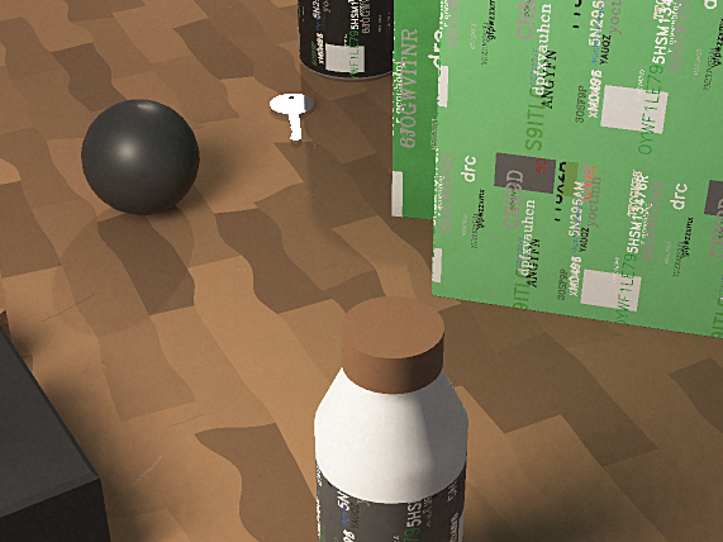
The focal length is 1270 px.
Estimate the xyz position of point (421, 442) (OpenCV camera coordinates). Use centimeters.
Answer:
(1.7, 5.0, 36.7)

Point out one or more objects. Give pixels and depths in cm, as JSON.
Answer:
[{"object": "bottle", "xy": [390, 453], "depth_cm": 36.6}, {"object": "key", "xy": [293, 110], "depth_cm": 72.8}, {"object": "ball", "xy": [139, 157], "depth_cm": 60.3}]

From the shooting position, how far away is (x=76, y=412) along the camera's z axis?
51.7 centimetres

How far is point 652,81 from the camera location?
0.495m

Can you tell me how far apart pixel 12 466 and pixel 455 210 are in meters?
0.221

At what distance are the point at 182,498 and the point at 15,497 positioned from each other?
79 millimetres

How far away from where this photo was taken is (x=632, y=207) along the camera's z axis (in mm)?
528

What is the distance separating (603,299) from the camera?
55.7 cm

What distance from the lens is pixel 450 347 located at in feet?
1.803

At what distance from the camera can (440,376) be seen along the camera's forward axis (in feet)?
1.222

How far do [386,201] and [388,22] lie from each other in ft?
0.483

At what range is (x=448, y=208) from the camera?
1.812 ft

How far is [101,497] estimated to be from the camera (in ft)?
1.396

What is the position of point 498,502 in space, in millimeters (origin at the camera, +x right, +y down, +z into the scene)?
(51, 87, 472)

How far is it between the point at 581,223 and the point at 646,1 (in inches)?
4.08
